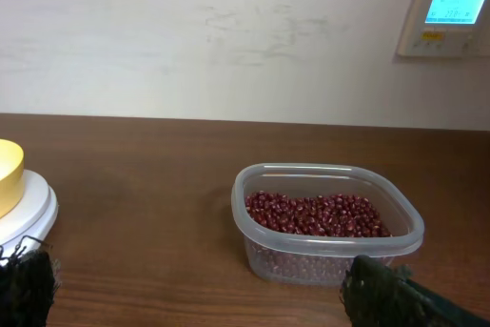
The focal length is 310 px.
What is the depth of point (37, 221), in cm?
32.0
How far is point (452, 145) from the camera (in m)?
0.558
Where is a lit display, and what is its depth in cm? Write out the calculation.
Location: (456, 10)
Edge pixels: (430, 5), (482, 5)
Apparent size = 482 − 430 = 52 px
Actual size ≈ 8.4 cm
Depth = focal length × actual size / apparent size = 310 × 8.4 / 52 = 50.1 cm
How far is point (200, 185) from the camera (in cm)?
42.9
